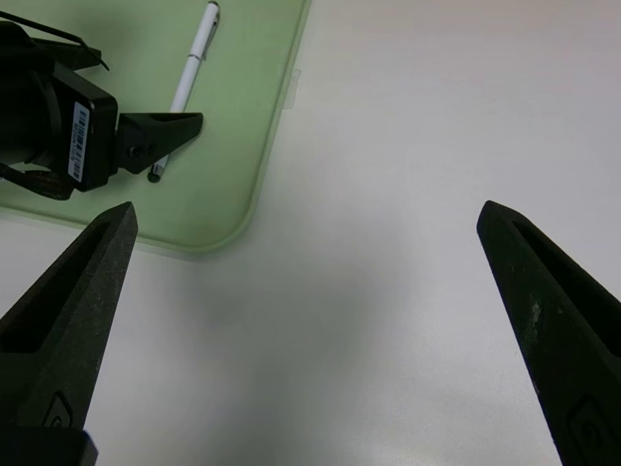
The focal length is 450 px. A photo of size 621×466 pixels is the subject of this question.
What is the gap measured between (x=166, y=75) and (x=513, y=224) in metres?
0.270

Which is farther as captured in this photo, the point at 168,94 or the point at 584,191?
the point at 168,94

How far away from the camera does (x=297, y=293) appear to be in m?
0.257

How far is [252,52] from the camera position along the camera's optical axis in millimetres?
306

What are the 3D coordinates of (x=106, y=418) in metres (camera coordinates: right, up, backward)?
(-0.116, -0.105, -0.242)

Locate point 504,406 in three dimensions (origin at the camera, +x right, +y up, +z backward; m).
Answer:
(0.097, -0.087, -0.234)

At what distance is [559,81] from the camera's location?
0.287 metres

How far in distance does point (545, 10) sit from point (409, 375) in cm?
24.7

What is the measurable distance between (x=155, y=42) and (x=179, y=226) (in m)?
0.144

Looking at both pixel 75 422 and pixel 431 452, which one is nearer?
pixel 75 422

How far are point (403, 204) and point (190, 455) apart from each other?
184 millimetres

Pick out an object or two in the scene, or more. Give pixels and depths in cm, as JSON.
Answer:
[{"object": "pen", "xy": [191, 63], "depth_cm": 29.8}]

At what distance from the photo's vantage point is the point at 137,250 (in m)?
0.271

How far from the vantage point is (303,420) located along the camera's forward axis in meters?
0.237

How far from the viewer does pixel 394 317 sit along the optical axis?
0.821 feet

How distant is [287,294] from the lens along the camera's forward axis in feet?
0.844

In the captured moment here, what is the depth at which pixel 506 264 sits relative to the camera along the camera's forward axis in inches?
4.20

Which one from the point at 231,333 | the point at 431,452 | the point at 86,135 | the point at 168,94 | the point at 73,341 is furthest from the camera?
the point at 168,94
